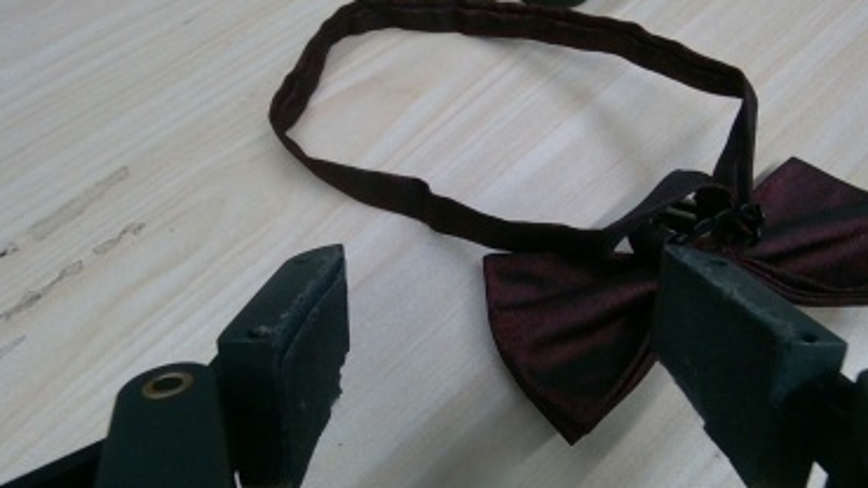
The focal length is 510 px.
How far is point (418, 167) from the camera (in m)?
0.18
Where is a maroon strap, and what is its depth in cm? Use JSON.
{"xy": [486, 19], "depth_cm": 20.0}
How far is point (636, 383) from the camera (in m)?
0.13
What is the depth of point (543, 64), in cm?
19.8
